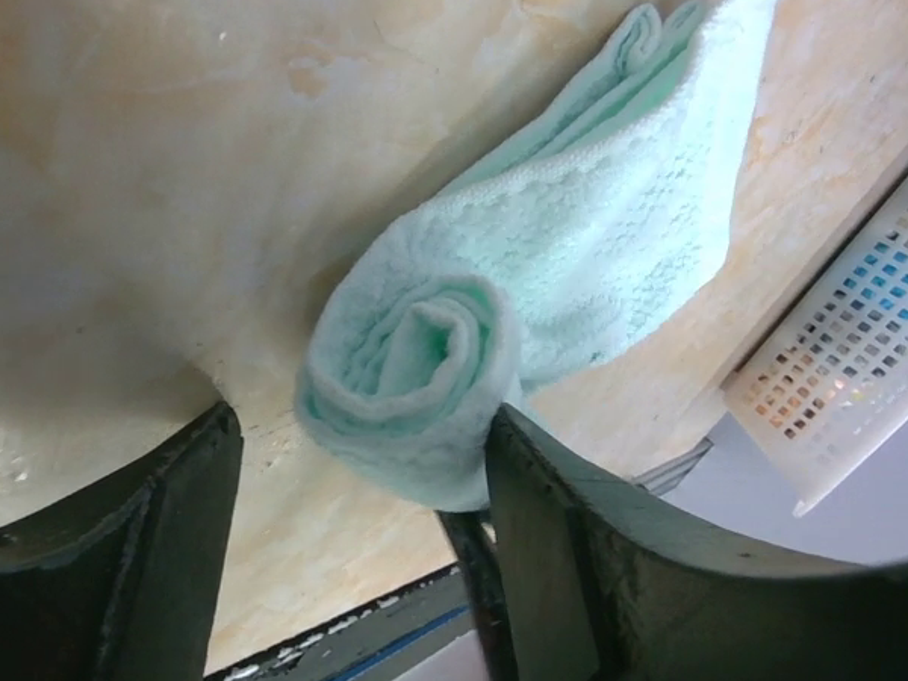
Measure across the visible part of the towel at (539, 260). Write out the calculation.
Physical size ≈ 14.6 cm
Edges: (343, 460), (769, 29)
Size in pixels = √((769 − 343)² + (460 − 29)²) = 606 px
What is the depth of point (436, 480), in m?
0.15
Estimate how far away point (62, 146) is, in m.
0.09
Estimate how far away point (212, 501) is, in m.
0.12
